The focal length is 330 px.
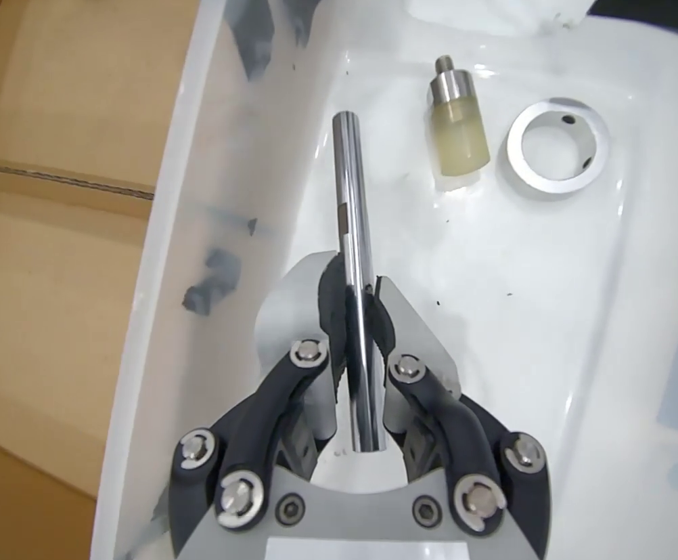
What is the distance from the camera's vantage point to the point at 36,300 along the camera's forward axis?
9.32 inches

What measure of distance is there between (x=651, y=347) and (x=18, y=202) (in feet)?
1.408

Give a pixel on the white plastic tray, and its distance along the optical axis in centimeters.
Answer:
(159,246), 10.9 centimeters

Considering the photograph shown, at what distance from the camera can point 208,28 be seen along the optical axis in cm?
10.6

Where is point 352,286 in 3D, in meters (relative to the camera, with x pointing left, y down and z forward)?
(-0.005, 0.002, 0.125)

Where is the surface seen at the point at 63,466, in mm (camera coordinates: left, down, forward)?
(197, 132, 223)

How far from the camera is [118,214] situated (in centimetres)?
22.2

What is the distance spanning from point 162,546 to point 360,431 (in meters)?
0.094

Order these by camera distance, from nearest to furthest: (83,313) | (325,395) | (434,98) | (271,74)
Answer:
1. (325,395)
2. (271,74)
3. (434,98)
4. (83,313)

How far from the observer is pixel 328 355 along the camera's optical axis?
0.093 meters

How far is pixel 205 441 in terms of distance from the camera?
0.076 meters

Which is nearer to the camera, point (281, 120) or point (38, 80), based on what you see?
point (281, 120)

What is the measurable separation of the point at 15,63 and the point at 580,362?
18.14 inches

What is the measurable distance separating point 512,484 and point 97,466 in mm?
266

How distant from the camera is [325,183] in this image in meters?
0.194

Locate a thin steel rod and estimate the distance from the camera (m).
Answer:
[354, 204], 0.129 m

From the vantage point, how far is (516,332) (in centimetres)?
16.7

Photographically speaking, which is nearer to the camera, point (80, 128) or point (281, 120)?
point (281, 120)

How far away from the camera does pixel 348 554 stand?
5.2cm

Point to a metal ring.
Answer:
[557,144]
